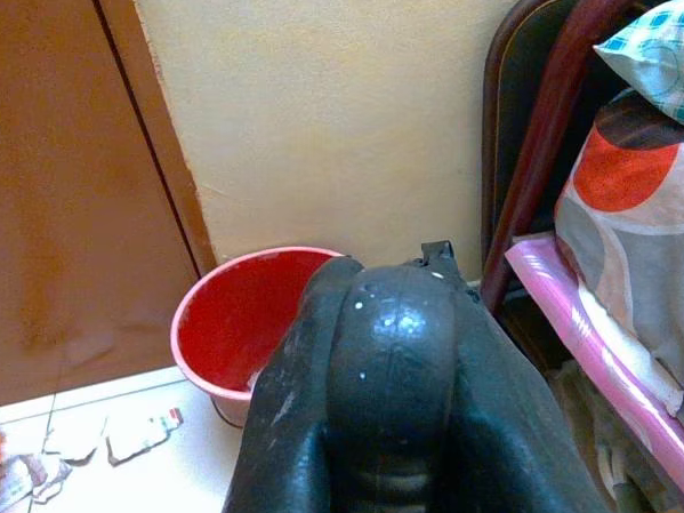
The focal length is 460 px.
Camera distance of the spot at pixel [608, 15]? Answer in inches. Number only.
18.2
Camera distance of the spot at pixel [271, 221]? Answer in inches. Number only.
28.8
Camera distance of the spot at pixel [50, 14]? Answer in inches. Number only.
19.1
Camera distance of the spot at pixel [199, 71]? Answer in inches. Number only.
21.7
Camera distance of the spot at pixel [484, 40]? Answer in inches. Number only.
23.5
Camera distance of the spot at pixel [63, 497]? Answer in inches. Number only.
31.2
